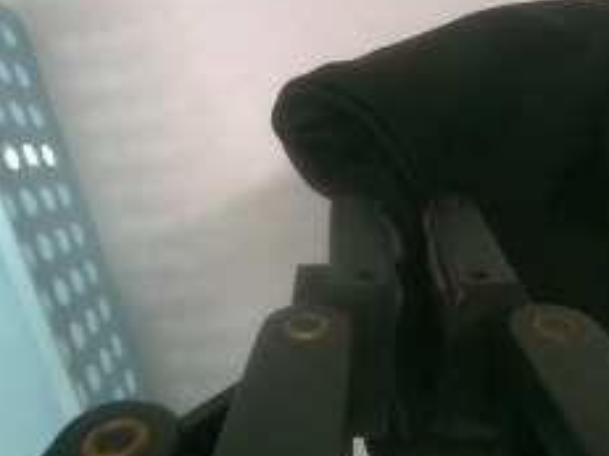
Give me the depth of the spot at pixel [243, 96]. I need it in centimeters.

23.6

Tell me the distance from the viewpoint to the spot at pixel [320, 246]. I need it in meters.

0.247

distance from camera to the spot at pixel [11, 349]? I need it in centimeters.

24.6

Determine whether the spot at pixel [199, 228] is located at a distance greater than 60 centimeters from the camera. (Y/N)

N

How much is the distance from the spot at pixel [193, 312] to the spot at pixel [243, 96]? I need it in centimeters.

9.3

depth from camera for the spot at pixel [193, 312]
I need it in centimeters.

24.9

